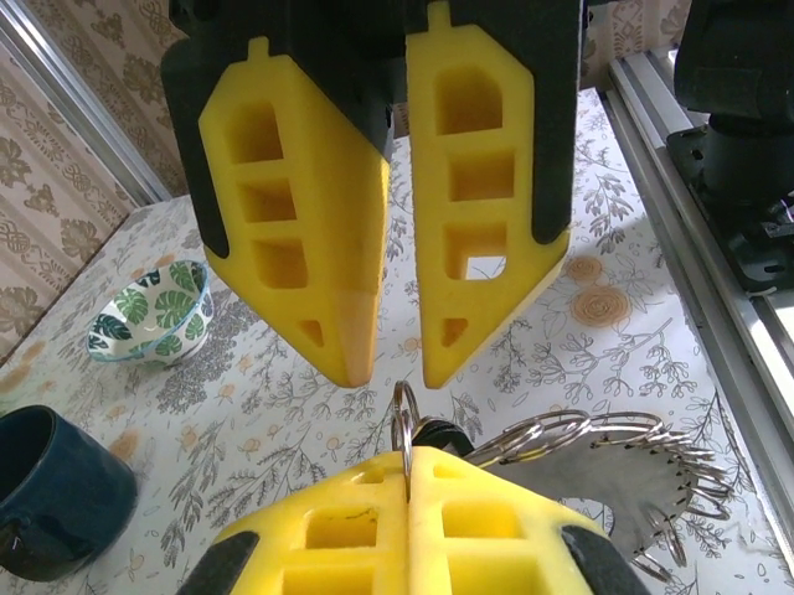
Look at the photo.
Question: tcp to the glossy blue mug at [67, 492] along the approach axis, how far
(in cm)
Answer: Approximately 14.7 centimetres.

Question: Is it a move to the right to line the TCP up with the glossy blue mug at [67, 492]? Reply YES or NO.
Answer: NO.

